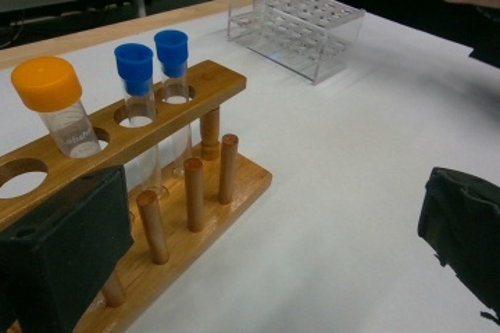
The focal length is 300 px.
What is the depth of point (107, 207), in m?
0.07
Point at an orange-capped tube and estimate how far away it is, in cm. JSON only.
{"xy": [43, 79], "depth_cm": 10.6}
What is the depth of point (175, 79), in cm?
16.0
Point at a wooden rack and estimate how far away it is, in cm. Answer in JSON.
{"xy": [215, 82], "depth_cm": 19.0}
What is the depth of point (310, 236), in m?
0.22
